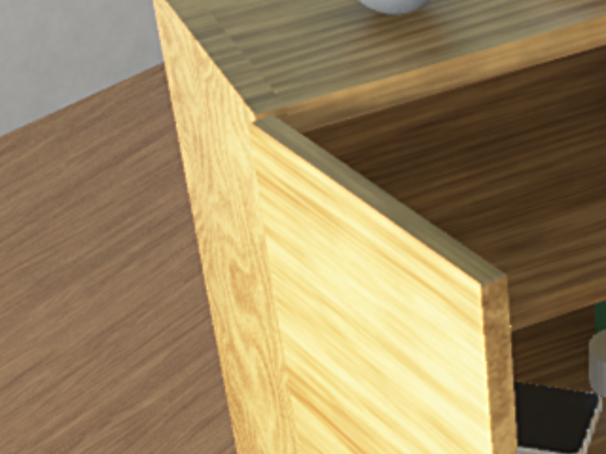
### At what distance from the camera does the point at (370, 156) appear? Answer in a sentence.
The camera sees the point at (370, 156) at a depth of 1.071 m.

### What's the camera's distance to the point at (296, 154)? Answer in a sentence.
The distance from the camera to the point at (296, 154) is 0.774 m.

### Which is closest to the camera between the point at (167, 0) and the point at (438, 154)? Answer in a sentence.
Of the point at (438, 154) and the point at (167, 0), the one nearer the lens is the point at (167, 0).

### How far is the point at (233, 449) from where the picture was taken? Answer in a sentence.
Seen from the camera, the point at (233, 449) lies at a depth of 2.743 m.

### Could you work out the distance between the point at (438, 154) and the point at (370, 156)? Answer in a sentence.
The point at (438, 154) and the point at (370, 156) are 0.047 m apart.

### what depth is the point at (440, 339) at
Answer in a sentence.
The point at (440, 339) has a depth from the camera of 0.718 m.

